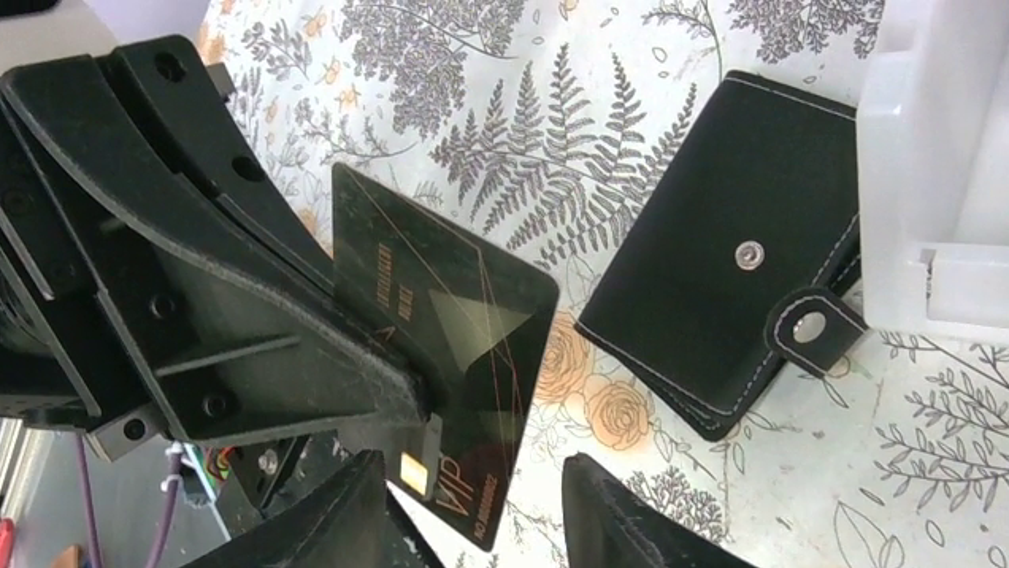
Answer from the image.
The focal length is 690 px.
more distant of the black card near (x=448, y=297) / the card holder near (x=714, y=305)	The card holder.
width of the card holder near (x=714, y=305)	8.5 centimetres.
